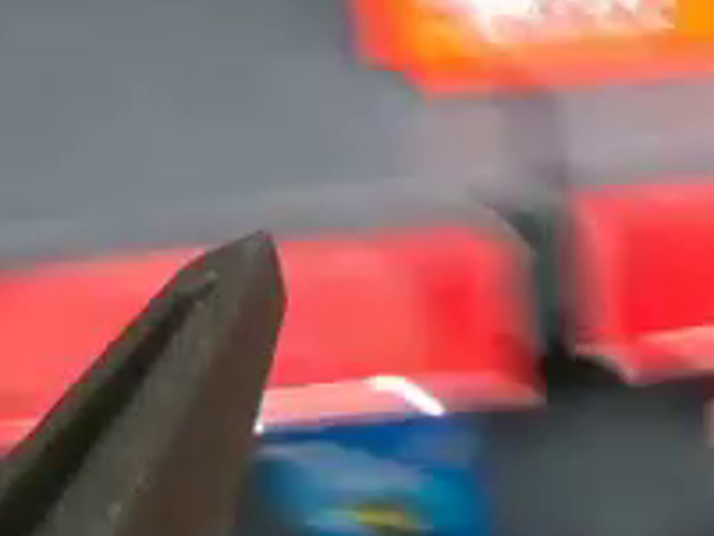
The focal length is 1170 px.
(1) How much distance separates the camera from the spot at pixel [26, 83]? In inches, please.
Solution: Looks like 12.5 inches.
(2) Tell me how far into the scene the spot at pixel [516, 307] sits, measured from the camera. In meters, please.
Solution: Looks like 0.269 meters.
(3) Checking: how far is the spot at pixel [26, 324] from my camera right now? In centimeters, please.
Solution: It's 28.5 centimeters away.
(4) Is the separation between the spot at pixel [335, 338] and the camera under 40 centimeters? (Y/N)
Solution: Y
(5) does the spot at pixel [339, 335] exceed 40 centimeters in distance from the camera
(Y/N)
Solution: N
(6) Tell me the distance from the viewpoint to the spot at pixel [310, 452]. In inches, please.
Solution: The depth is 22.2 inches.
